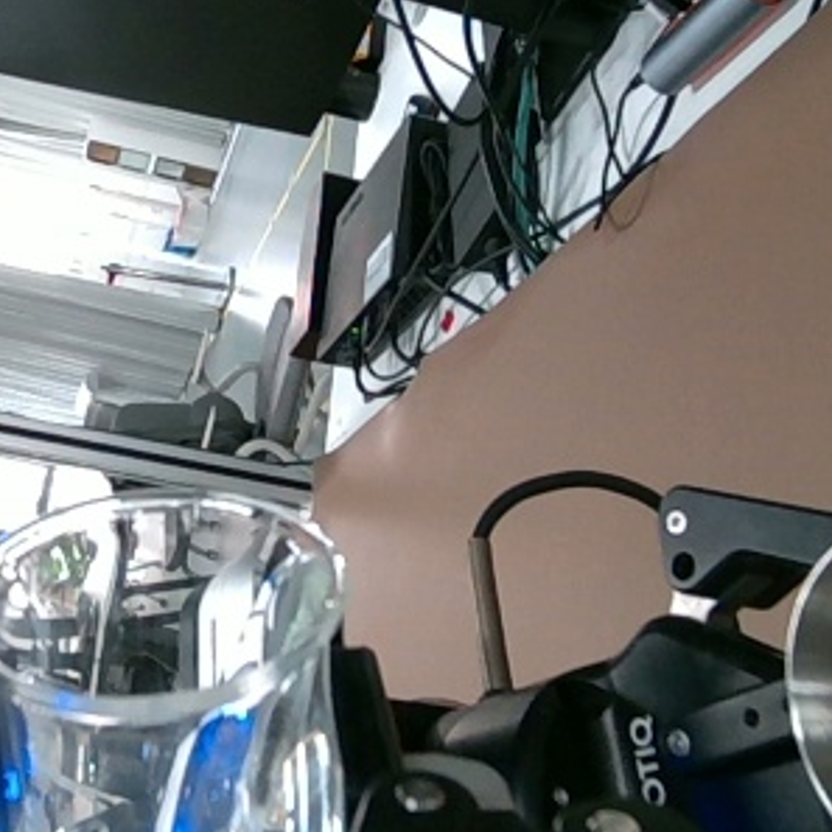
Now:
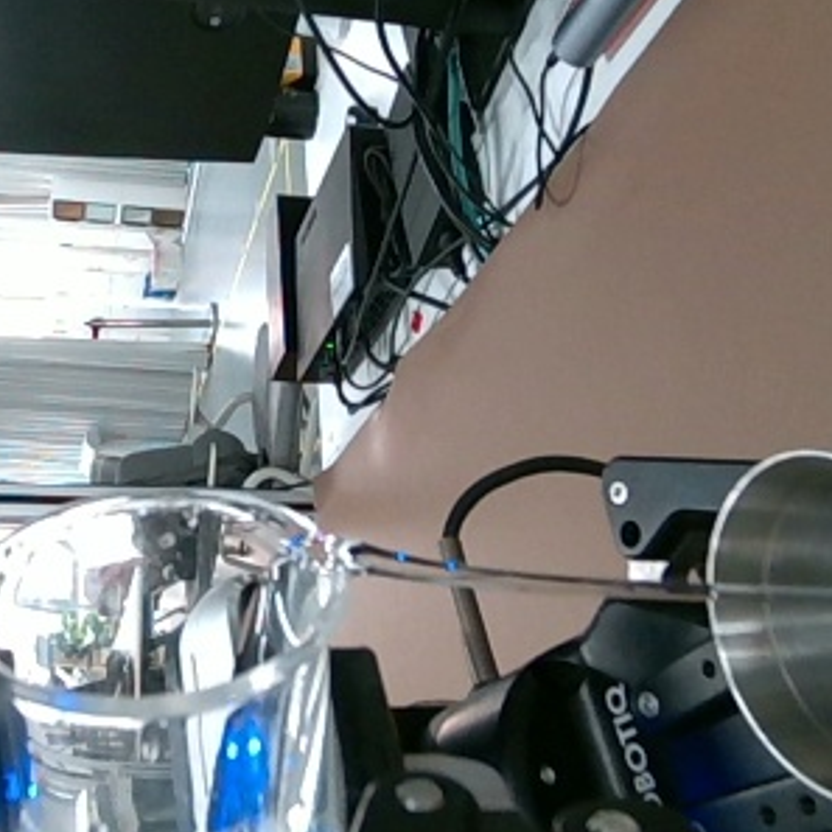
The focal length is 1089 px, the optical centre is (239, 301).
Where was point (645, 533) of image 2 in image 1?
[700, 568]
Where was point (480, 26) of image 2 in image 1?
[564, 36]
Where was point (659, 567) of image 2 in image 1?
[707, 604]
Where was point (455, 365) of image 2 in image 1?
[484, 370]
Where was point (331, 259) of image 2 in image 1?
[371, 245]
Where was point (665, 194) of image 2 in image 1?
[733, 236]
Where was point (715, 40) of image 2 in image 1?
[814, 89]
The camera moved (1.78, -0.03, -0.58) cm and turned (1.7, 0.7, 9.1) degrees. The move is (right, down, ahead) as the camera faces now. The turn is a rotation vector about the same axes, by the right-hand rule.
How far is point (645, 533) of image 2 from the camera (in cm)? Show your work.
Same point in image 1: (700, 568)
Lens distortion: small
With the camera's turn undone = (700, 568) rotated by (-1.7, -0.7, -9.1) degrees = (726, 525)
Shift in x = 726 − 645 = 81 px
Pixels from centre = 726 − 239 = 487 px
Depth = (focal length × move right − pixels from centre × move ahead) ÷ shift = (1089 × 1.78 − 487 × (-0.58)) ÷ 81 = (1938.42 − (-282.46)) ÷ 81 = 2220.88 ÷ 81 = 27.4 cm
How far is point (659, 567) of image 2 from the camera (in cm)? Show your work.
Same point in image 1: (707, 604)
Lens distortion: small
With the camera's turn undone = (707, 604) rotated by (-1.7, -0.7, -9.1) degrees = (739, 560)
Shift in x = 739 − 659 = 80 px
Pixels from centre = 739 − 239 = 500 px
Depth = (focal length × move right − pixels from centre × move ahead) ÷ shift = (1089 × 1.78 − 500 × (-0.58)) ÷ 80 = (1938.42 − (-290)) ÷ 80 = 2228.42 ÷ 80 = 27.9 cm
